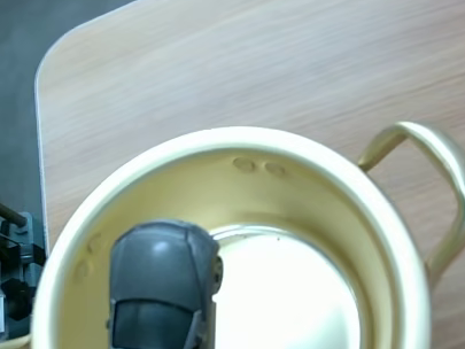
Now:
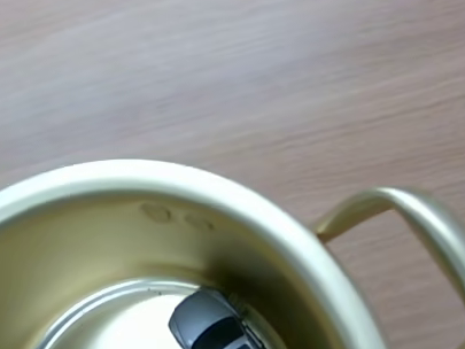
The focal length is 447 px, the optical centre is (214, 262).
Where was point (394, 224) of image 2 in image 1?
[432, 172]
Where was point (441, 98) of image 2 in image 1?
out of view
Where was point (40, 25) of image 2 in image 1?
[143, 46]
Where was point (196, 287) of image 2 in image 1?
[277, 229]
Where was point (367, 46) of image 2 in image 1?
[407, 31]
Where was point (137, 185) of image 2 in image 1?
[230, 144]
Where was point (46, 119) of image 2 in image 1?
[152, 116]
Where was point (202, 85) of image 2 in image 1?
[271, 78]
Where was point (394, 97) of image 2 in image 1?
[431, 70]
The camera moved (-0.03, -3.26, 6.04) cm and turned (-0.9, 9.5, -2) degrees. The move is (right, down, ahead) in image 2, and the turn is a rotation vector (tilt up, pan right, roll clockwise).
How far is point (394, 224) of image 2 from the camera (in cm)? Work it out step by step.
Match in image 1: (432, 172)
Lens distortion: small
Without the rotation = (432, 172) rotated by (0.9, -9.5, 2) degrees = (350, 177)
Disparity in y = 177 − 224 = -47 px
Pixels from centre = 177 − 262 = -85 px
Depth = (focal length × move down − pixels from centre × move ahead) ÷ disparity = (447 × (-3.26) − (-85) × 6.04) ÷ (-47) = (-1457.22 − (-513.4)) ÷ (-47) = -943.82 ÷ (-47) = 20.1 cm
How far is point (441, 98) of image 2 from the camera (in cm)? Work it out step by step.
Match in image 1: out of view, so can't triangulate
Depth by eye ≈ 21.0 cm
